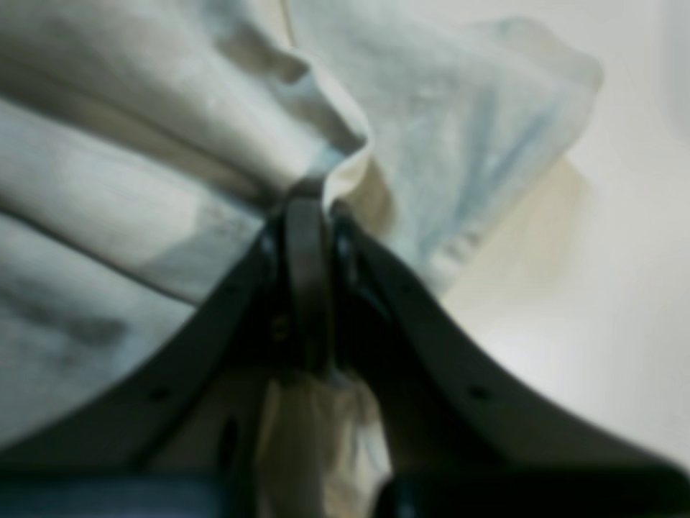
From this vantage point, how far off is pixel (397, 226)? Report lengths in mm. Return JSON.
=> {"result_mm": 123}
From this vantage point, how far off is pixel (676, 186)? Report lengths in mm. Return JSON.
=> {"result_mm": 154}
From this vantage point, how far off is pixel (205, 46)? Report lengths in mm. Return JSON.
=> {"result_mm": 118}
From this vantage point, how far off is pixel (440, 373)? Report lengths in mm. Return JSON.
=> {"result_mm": 62}
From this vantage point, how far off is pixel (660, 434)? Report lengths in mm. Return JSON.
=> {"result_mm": 141}
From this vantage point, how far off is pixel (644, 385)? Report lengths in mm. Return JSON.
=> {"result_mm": 142}
